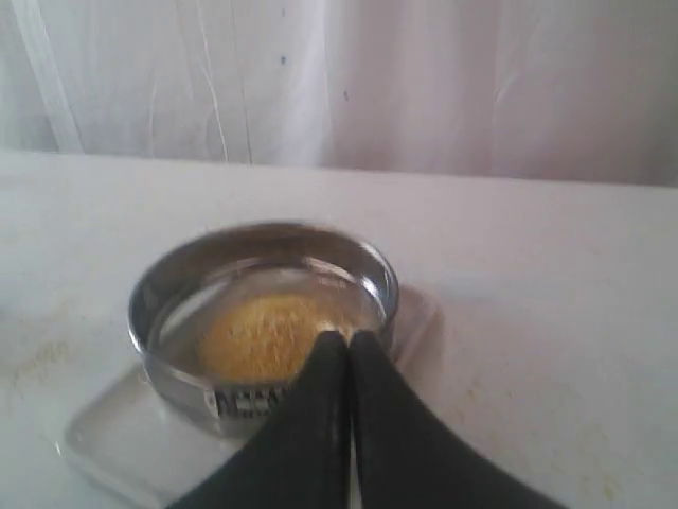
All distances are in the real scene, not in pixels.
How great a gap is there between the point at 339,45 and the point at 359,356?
2.385 ft

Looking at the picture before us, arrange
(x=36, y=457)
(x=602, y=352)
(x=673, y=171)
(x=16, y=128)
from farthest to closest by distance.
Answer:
1. (x=16, y=128)
2. (x=673, y=171)
3. (x=602, y=352)
4. (x=36, y=457)

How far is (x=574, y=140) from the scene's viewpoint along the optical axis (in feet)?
2.345

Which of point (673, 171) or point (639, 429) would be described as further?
point (673, 171)

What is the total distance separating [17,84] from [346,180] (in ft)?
2.381

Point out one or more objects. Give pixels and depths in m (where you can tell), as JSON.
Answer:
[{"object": "sieve", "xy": [266, 318]}, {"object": "white tray", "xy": [116, 444], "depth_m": 0.353}]

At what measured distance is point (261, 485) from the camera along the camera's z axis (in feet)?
0.210

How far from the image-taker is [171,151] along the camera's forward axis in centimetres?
95.8

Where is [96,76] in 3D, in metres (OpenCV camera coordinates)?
(-0.431, -0.280, 0.944)

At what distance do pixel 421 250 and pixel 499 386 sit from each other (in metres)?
0.194

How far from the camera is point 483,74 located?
715mm

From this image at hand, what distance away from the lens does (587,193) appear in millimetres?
628

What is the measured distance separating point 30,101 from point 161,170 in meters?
0.413

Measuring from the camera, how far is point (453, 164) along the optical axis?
788 millimetres

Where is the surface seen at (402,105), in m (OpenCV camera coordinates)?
(0.095, -0.189, 0.772)

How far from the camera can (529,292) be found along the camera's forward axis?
463 mm

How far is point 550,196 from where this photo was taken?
0.629 metres

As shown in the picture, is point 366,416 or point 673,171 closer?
point 366,416
